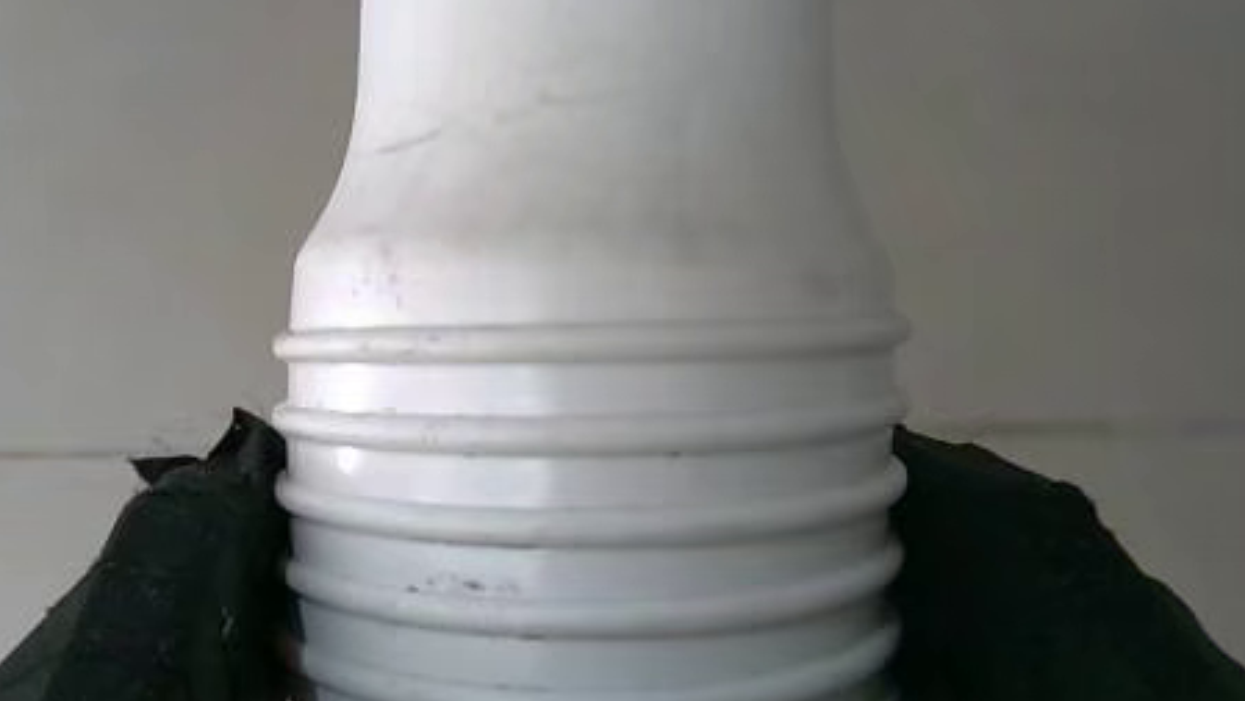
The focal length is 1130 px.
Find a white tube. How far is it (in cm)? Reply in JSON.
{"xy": [586, 416], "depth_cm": 7.0}
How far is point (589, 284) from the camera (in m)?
0.07
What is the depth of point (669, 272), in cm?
7.2
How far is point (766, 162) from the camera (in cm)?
7.6
